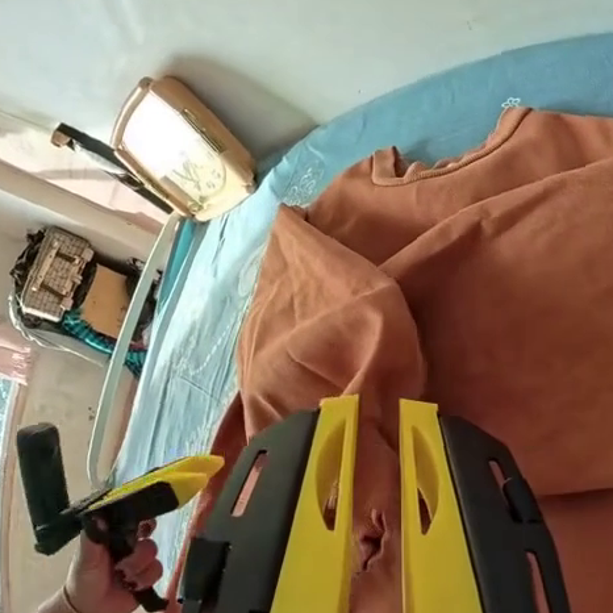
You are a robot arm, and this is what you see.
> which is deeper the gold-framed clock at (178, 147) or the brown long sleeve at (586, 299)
The gold-framed clock is the more distant one.
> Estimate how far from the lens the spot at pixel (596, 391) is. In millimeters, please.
I'd estimate 207 millimeters.
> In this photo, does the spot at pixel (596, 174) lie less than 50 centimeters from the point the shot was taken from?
Yep.
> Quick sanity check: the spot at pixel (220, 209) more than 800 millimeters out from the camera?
Yep.
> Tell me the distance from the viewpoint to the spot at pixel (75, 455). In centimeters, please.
Roughly 313 centimeters.
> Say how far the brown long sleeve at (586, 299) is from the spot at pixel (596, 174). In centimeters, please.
Around 11 centimeters.
